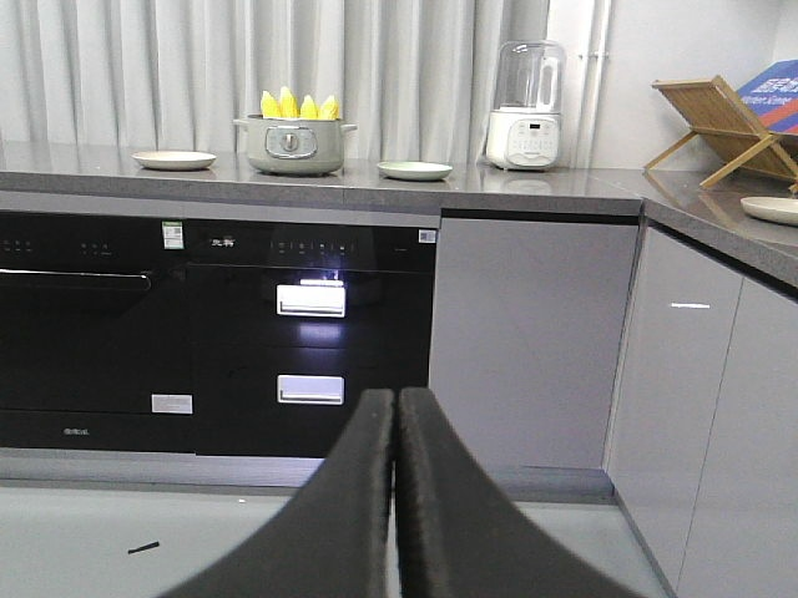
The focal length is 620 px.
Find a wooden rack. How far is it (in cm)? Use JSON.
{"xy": [716, 115], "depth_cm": 168.6}
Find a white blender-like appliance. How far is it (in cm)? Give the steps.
Position in the image: (525, 115)
Endpoints: (521, 168), (528, 41)
Apparent size = sqrt((528 - 521)^2 + (168 - 41)^2) = 127 px
True size: about 36.6 cm
Depth = focal length * true size / apparent size = 620 * 36.6 / 127 = 178.7 cm
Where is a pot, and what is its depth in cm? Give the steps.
Position in the image: (283, 146)
Endpoints: (291, 173), (295, 118)
Apparent size = sqrt((295 - 291)^2 + (173 - 118)^2) = 55 px
True size: about 12.8 cm
Depth = focal length * true size / apparent size = 620 * 12.8 / 55 = 144.3 cm
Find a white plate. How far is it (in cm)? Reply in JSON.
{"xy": [162, 161], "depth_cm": 149.3}
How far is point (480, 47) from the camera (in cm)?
194.1
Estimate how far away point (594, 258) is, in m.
1.468
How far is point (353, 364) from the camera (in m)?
1.548
